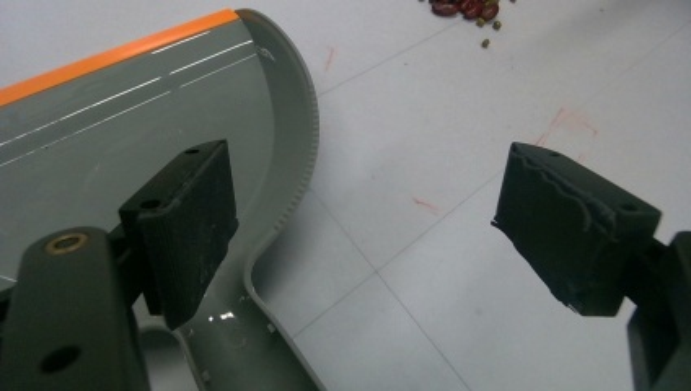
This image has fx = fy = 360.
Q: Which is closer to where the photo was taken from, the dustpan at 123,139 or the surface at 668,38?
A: The dustpan at 123,139.
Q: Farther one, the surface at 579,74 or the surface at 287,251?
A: The surface at 579,74.
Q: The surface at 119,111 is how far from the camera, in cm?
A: Approx. 17.4 cm.
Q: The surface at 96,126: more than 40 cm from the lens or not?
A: Nope.
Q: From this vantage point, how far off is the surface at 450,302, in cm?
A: Approx. 15.3 cm.
